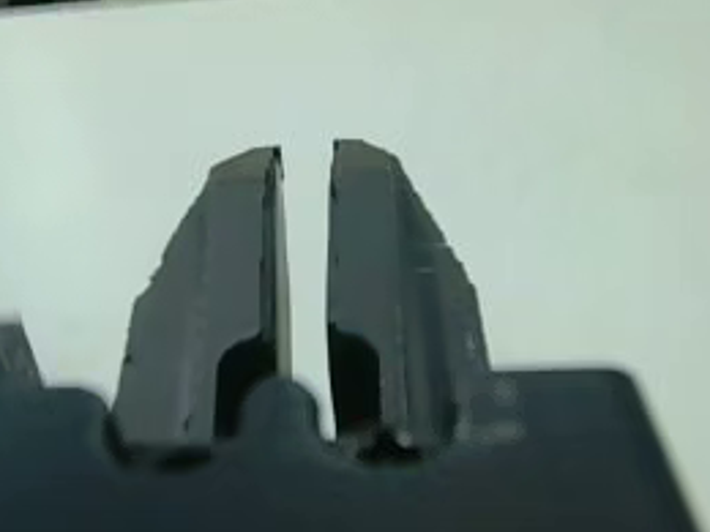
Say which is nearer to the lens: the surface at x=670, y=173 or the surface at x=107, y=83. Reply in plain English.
The surface at x=670, y=173 is nearer the lens.
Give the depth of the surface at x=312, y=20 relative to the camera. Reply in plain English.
532 mm from the camera.
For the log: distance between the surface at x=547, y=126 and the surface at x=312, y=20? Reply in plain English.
258 mm
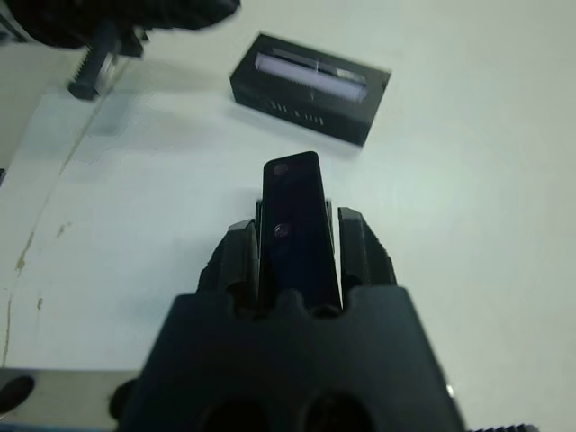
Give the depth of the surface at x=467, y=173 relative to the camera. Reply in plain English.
191 mm from the camera.
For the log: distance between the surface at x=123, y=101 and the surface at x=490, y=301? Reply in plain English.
302 mm
